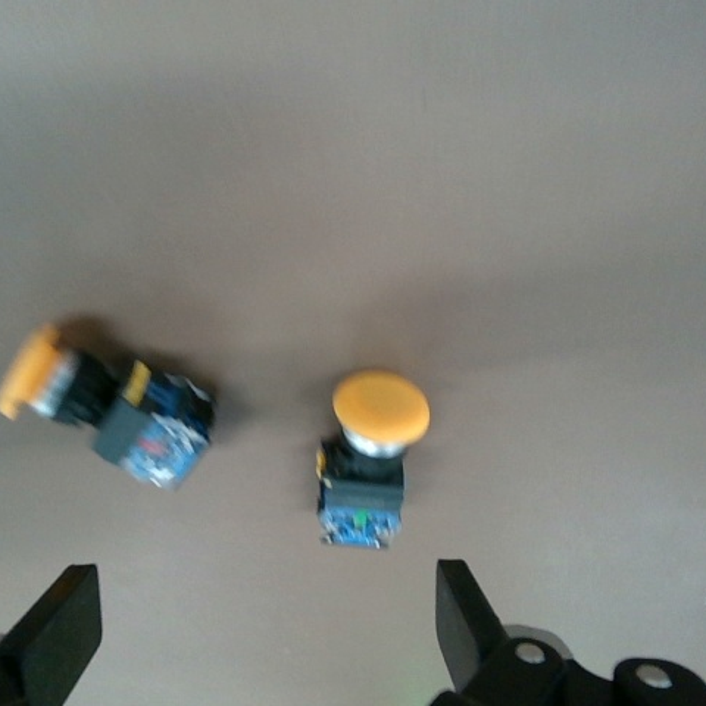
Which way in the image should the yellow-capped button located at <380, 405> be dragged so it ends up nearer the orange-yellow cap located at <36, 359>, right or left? left
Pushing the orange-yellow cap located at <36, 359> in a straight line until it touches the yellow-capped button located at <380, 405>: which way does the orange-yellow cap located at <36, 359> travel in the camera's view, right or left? right
